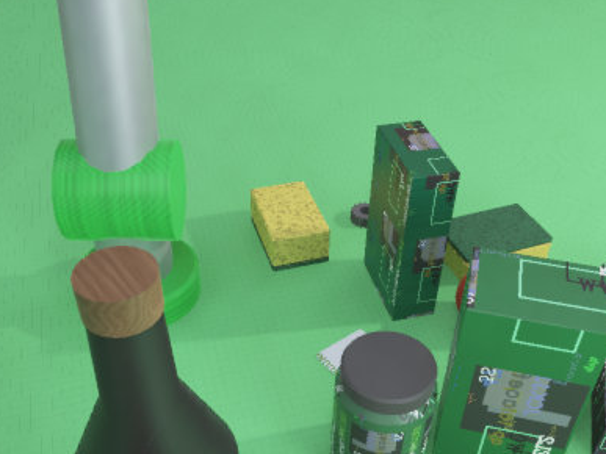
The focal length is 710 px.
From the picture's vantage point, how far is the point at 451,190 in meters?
0.578

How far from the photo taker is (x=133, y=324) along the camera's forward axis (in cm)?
24.7

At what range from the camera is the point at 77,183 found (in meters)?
0.568

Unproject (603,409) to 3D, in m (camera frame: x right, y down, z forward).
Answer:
(0.230, 0.139, 0.534)

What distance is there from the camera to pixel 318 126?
941mm

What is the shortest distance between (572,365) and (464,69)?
0.723m

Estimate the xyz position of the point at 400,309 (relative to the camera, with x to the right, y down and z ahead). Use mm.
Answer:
(89, 75, 648)

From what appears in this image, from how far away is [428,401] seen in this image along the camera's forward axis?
0.457 m

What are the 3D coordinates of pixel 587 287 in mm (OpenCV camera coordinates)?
(181, 38, 450)

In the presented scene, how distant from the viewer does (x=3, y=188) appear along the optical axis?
2.679ft

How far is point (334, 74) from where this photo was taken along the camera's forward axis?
1062 millimetres

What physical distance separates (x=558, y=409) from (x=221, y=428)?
0.255 metres

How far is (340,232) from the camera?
76.2cm

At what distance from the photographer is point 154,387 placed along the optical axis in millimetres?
269

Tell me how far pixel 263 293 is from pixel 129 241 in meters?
0.145
